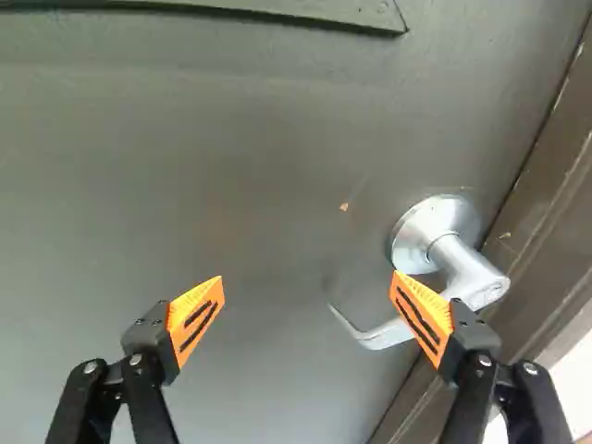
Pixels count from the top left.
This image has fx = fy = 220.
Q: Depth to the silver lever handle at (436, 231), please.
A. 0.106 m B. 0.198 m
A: B. 0.198 m
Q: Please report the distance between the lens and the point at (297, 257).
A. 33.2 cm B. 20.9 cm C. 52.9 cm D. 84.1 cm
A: B. 20.9 cm
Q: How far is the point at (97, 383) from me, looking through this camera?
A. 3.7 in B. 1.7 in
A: A. 3.7 in
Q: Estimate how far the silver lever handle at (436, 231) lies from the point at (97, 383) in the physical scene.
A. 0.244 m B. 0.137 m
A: A. 0.244 m
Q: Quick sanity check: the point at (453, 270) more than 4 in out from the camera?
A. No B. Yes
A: B. Yes
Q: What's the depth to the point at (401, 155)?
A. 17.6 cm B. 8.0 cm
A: A. 17.6 cm
